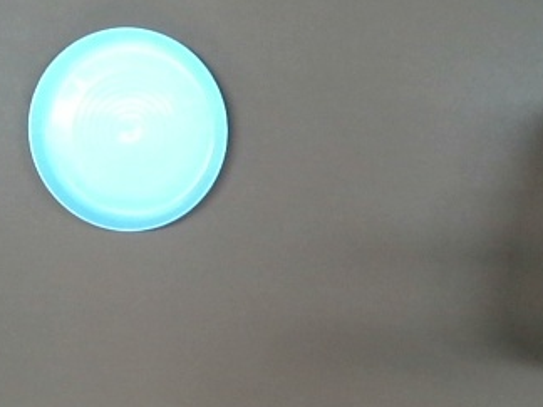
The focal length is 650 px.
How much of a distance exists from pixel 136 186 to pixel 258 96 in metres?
0.143

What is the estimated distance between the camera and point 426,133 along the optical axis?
630mm

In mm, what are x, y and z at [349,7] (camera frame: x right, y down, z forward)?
(69, -177, 619)

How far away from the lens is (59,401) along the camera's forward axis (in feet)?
2.075

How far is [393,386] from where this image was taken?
0.646 metres

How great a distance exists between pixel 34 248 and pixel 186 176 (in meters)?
0.167

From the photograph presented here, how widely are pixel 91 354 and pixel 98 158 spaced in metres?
0.195

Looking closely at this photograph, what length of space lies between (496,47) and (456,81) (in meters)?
0.046

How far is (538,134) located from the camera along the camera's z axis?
63.5cm

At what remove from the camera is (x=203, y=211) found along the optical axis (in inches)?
24.64

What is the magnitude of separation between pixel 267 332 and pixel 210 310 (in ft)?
0.198

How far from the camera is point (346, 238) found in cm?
63.4

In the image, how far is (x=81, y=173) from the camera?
2.009ft

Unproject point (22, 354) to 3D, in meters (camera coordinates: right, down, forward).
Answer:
(-0.252, 0.152, 0.628)

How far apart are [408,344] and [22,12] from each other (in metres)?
0.486

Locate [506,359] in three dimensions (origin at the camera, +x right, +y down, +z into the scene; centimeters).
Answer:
(23.3, 15.6, 64.9)

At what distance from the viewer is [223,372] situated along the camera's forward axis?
638 mm

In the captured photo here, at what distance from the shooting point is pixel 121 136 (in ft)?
2.005
